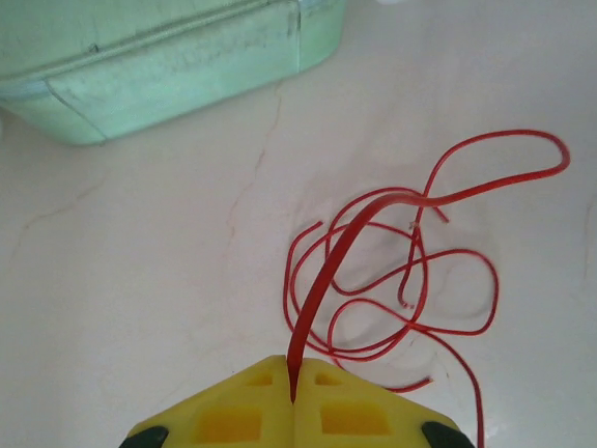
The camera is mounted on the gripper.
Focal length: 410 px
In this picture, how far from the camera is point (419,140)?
12.6 inches
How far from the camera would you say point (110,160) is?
12.3 inches
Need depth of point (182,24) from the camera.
9.3 inches
